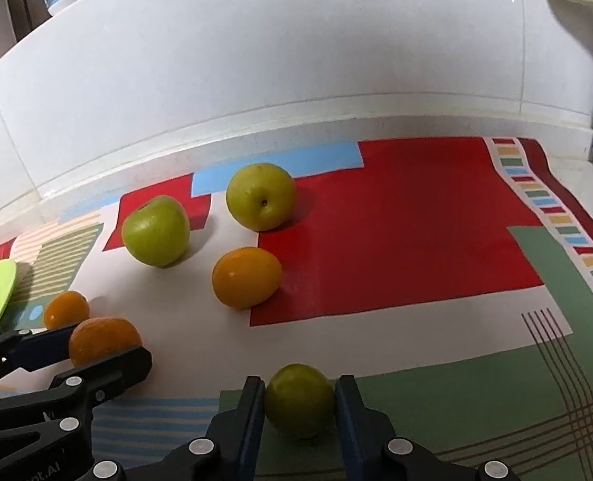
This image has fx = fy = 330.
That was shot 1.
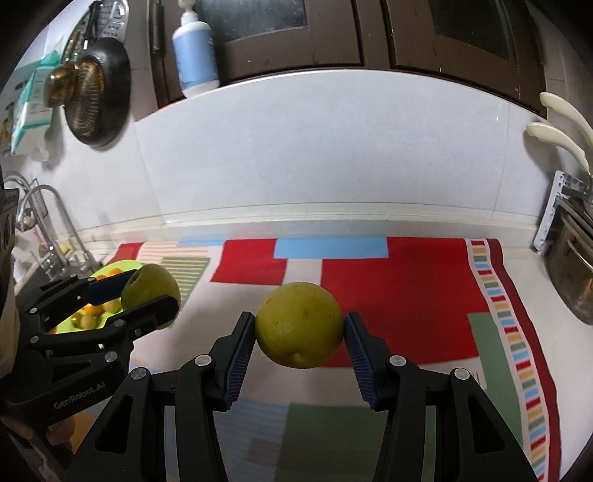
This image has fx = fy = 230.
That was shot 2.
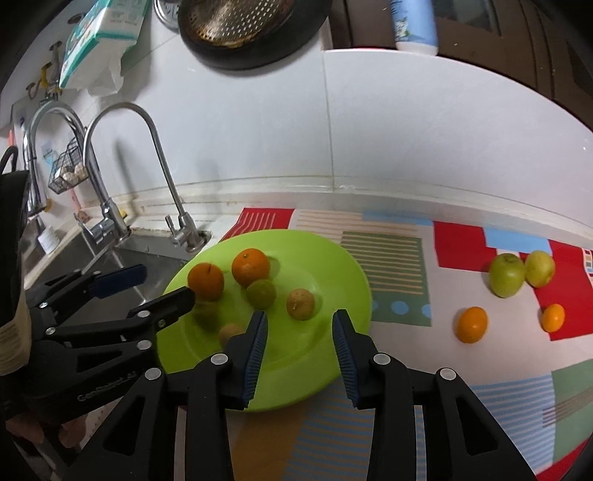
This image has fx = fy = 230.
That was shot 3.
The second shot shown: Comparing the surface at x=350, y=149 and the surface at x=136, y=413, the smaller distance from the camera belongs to the surface at x=136, y=413.
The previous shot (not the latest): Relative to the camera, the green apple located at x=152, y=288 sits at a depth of 5.2 inches.
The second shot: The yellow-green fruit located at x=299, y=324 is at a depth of 4.0 inches.
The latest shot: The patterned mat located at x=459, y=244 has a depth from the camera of 9.9 inches.
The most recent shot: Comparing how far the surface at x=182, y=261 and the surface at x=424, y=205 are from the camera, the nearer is the surface at x=424, y=205.
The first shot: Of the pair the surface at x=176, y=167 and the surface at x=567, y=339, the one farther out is the surface at x=176, y=167.
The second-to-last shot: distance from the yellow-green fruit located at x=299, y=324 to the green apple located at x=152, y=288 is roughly 4.2 inches
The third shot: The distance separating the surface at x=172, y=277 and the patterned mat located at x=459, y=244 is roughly 16.4 inches.
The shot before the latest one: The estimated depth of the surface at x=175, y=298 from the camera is 5.4 inches.
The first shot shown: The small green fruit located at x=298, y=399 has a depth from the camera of 4.0 inches.
